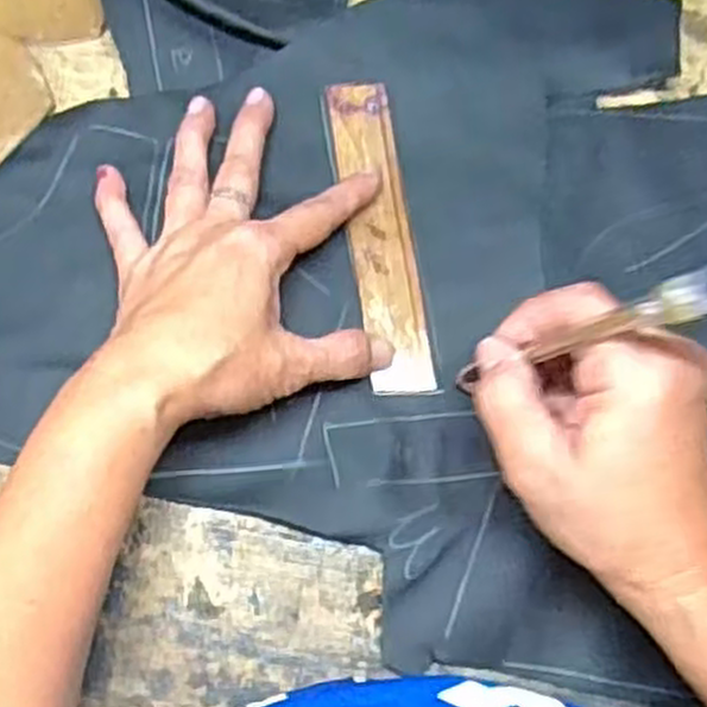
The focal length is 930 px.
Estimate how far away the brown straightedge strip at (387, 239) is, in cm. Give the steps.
Endpoints: (352, 83), (407, 394)
Physical size ≈ 13.2 cm
Size in the image = sqrt((407 - 352)^2 + (394 - 83)^2) = 316 px
Distance from the camera = focal length * physical size / size in the image = 930 * 13.2 / 316 = 38.8 cm
